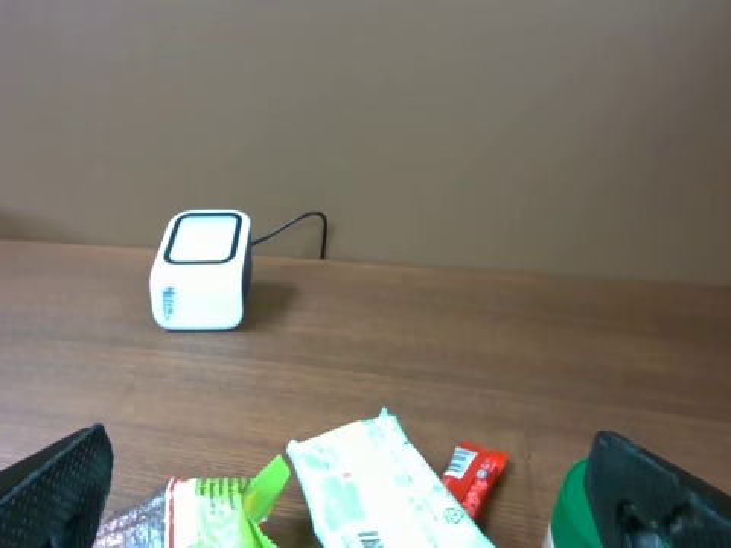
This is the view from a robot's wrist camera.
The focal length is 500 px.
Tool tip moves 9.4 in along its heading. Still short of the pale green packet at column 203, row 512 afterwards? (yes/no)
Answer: No
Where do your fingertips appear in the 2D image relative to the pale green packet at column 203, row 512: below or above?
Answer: Above
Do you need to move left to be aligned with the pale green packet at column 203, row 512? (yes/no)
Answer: Yes
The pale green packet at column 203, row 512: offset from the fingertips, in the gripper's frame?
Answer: 2.9 in left, 5.4 in down, 3.9 in forward
